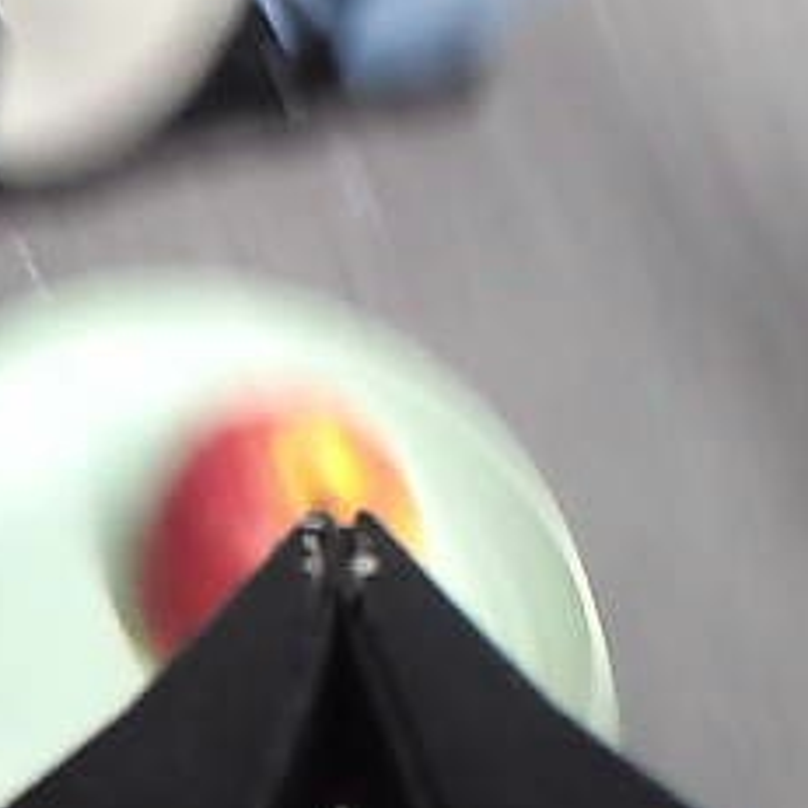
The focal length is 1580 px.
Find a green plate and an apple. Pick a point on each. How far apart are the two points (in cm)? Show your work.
Green plate: pixel (12, 470), depth: about 44.0 cm
Apple: pixel (278, 463), depth: about 38.9 cm
Gap in the image plane: about 7.6 cm
Depth gap = 44.0 - 38.9 = 5.1 cm
Total distance = sqrt(gap in the image plane^2 + depth gap^2) = sqrt(7.6^2 + 5.1^2) = 9.2 cm
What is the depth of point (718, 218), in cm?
60.7
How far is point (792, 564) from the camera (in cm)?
50.0
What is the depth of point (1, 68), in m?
0.501
